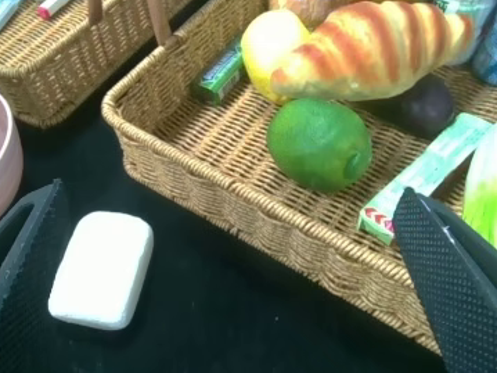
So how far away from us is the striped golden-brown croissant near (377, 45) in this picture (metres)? 0.304m
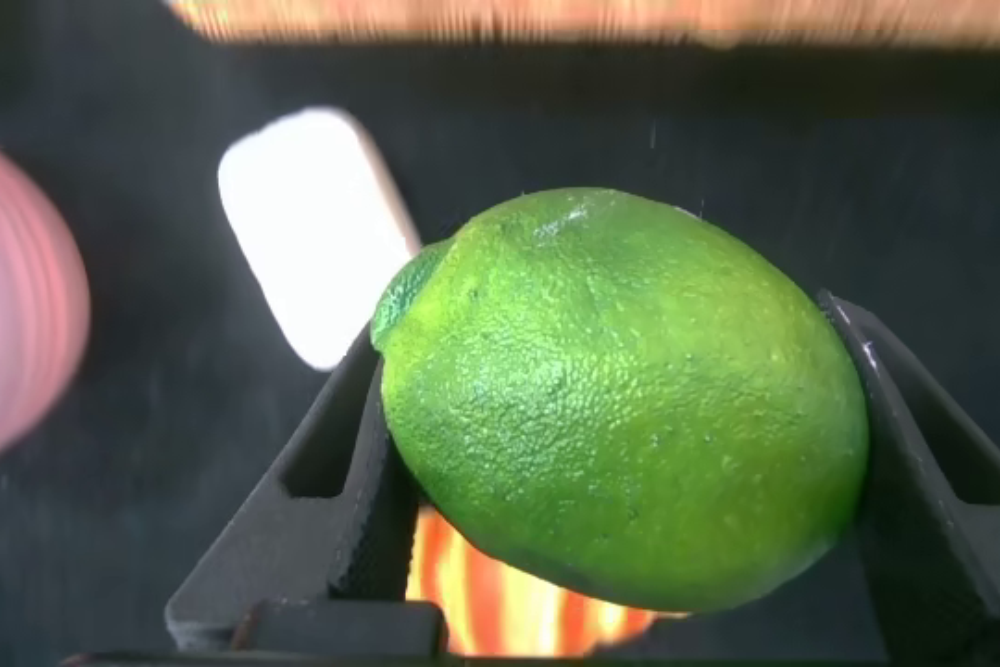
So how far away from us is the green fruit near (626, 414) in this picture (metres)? 0.079m
